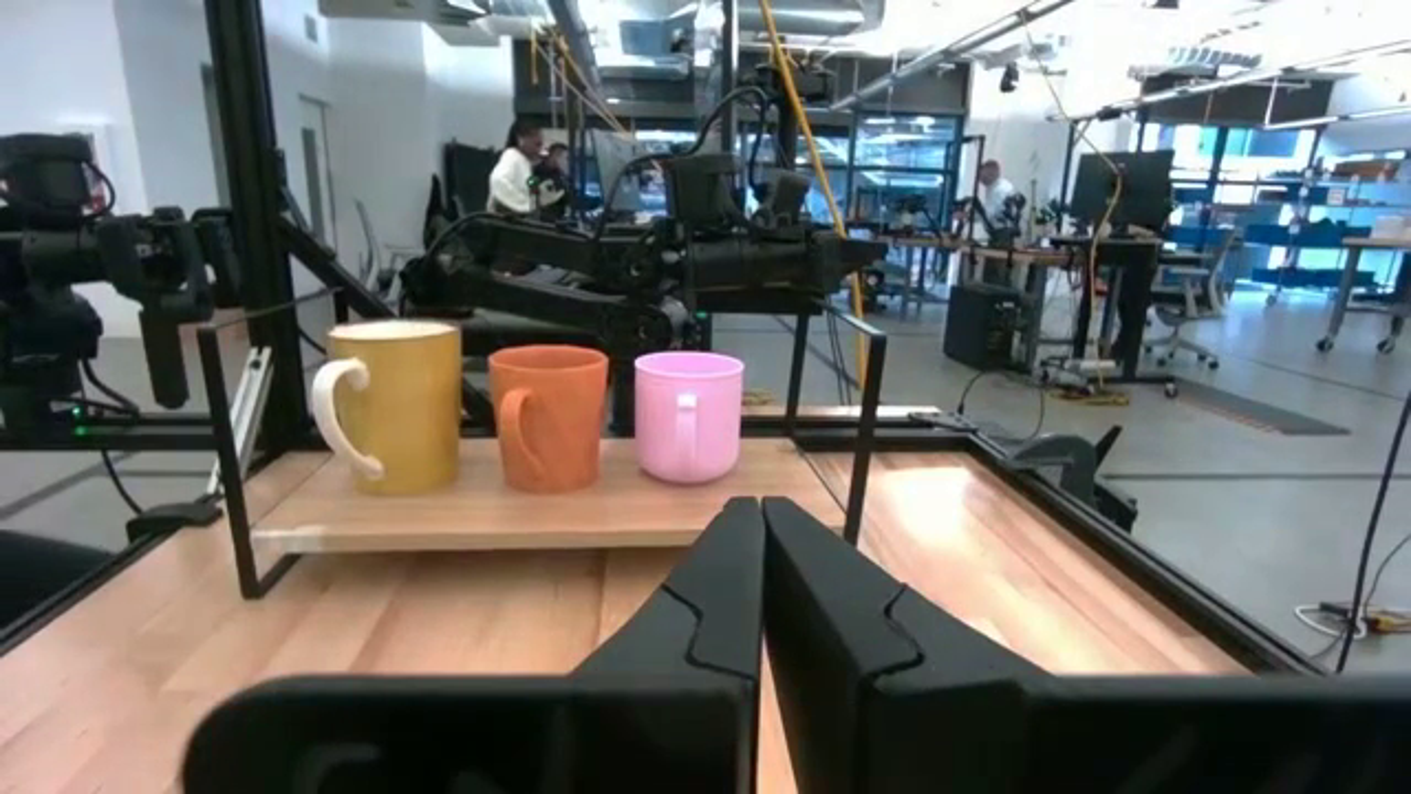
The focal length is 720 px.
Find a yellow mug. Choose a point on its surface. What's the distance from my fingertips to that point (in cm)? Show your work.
Where the fingertips would meet: pixel (768, 526), depth ≈ 10.9 cm
Yellow mug: pixel (384, 395), depth ≈ 49.3 cm
Forward = object depth - fingertip depth = 49.3 - 10.9 = 38.4 cm
Right of the fingertips ≈ -22.7 cm
Down from the fingertips ≈ -2.4 cm
Straight-line distance = √(forward² + right² + down²) = √(38.4² + (-22.7)² + (-2.4)²) = 44.7 cm
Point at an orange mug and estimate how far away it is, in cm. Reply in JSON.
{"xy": [545, 376], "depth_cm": 49.8}
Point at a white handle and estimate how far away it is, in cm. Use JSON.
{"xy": [340, 367], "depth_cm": 47.1}
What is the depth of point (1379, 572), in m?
2.32
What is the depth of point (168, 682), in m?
0.39
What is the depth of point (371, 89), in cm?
511.5
